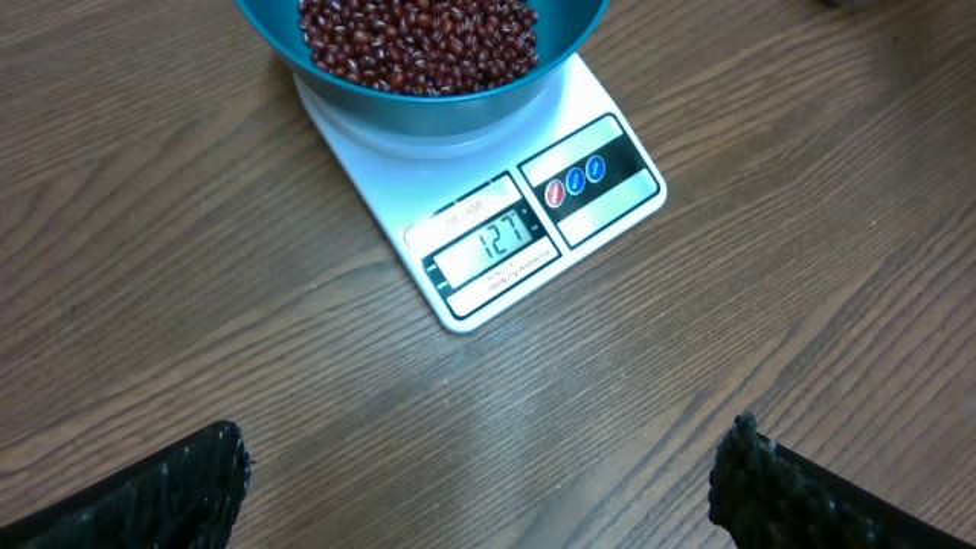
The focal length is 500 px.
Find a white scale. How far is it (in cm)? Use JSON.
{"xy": [499, 200], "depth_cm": 26.8}
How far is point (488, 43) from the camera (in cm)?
25.3
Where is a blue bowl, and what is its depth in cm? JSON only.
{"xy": [429, 116], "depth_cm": 20.5}
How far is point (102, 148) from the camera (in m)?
0.27
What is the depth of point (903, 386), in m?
0.29
